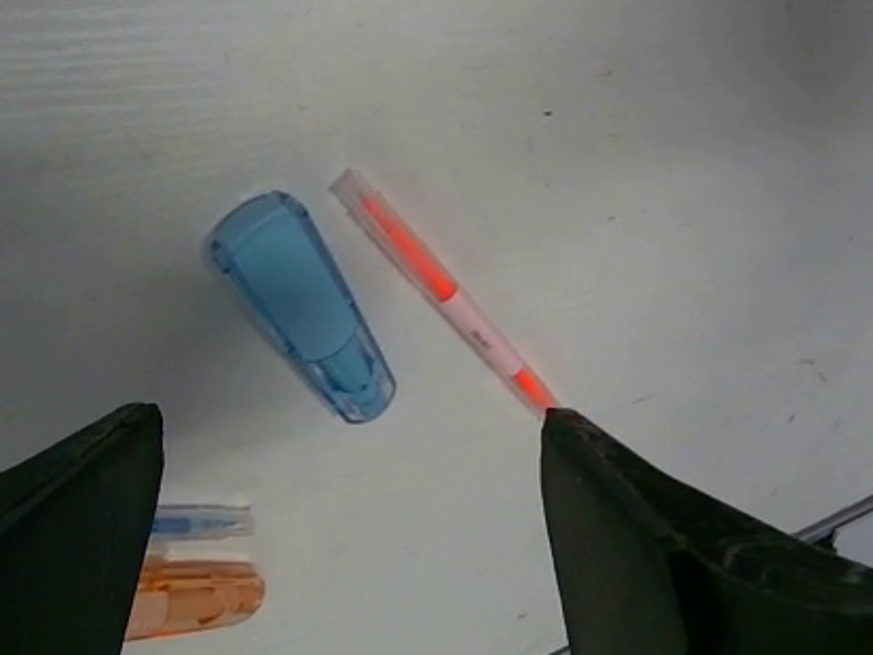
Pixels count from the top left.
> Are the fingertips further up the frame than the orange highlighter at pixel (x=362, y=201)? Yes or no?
no
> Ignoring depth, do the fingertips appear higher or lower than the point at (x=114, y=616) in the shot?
higher
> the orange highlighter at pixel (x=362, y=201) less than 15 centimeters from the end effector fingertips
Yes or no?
yes
